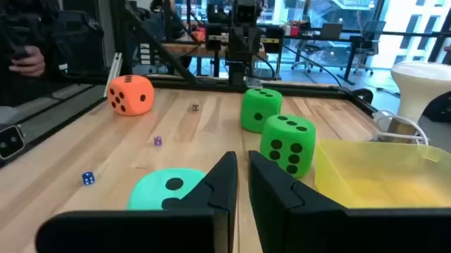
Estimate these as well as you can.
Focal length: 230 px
**Question:** how far do my fingers have to go to hit the teal die located at (165, 185), each way
I need it in inches. No need to be exact. Digits only. Count right and down and forward as positive.
**Answer:** [-3, 3, 4]

**Question:** How far ahead of the fingertips is the green die located at (289, 135), measured along the gripper's pointing direction (inches)? No need to be exact. Digits only.
**Answer:** 8

**Question:** In this wrist-cam shot, is the green die located at (289, 135) on the left or the right side of the fingers?
**Answer:** right

